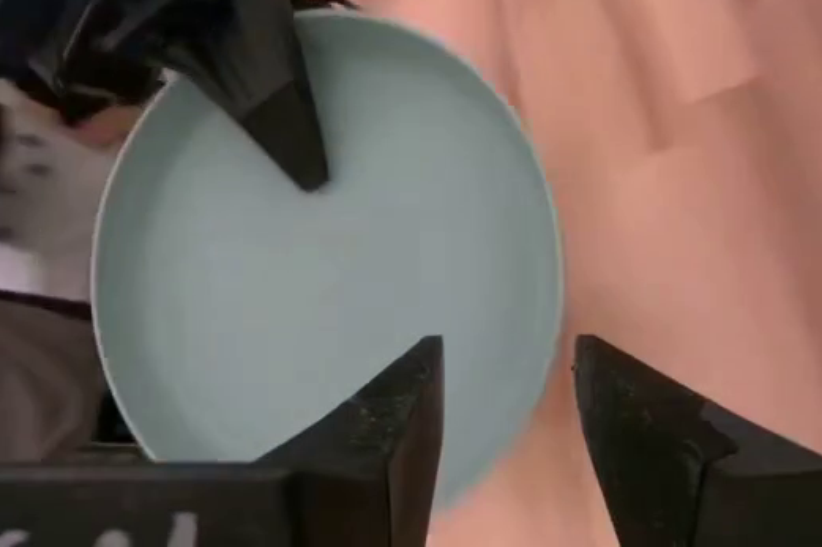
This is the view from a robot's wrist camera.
(1) how far forward must the claw go to be level with the light teal plate at pixel (272, 286)
(in centimeters) Roughly is fine. Return JSON.
Solution: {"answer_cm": 9}
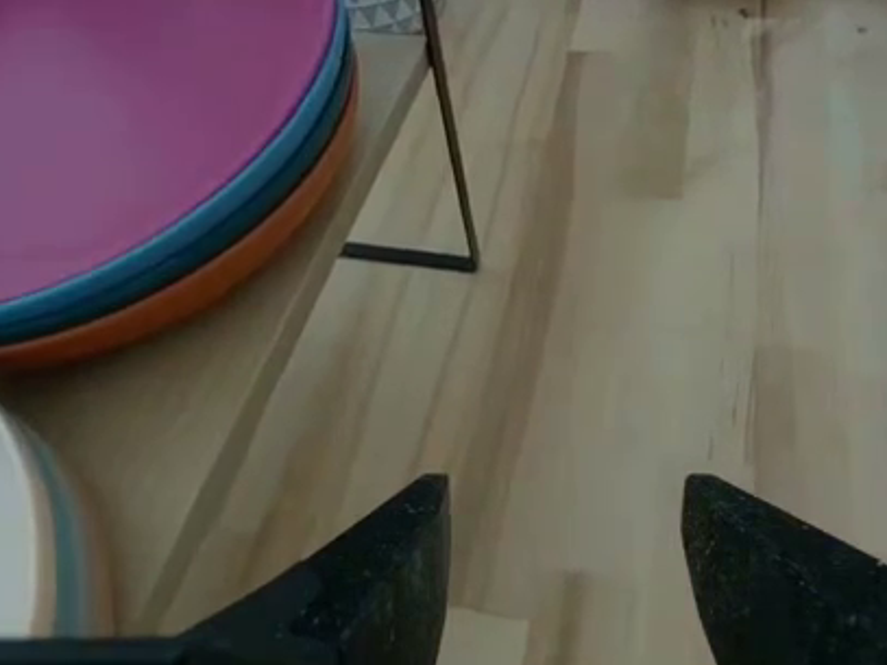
(2) how far forward must the claw go to be level with the orange plate at pixel (153, 315)
(in centimeters) Roughly is fine. Return JSON.
Solution: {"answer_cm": 9}
